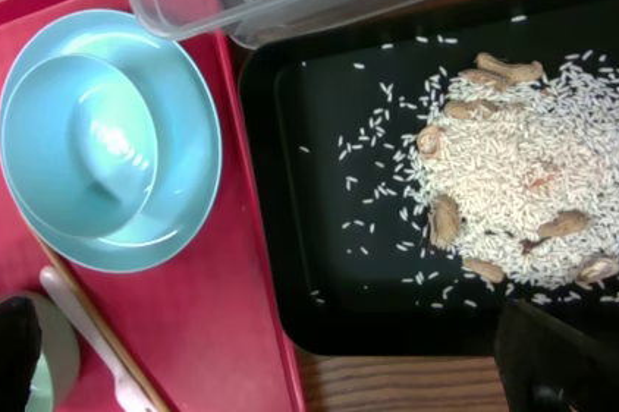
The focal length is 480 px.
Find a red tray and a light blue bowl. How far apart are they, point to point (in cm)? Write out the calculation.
Red tray: pixel (188, 310), depth ≈ 35.0 cm
Light blue bowl: pixel (103, 35), depth ≈ 33.2 cm
Offset across the image ≈ 20.6 cm
Depth offset = 35.0 − 33.2 = 1.8 cm
Straight-line distance = √(offset across the image² + depth offset²) = √(20.6² + 1.8²) = 20.7 cm
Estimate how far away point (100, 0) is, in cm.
34.0
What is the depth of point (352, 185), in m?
0.301
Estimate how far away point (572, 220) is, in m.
0.260
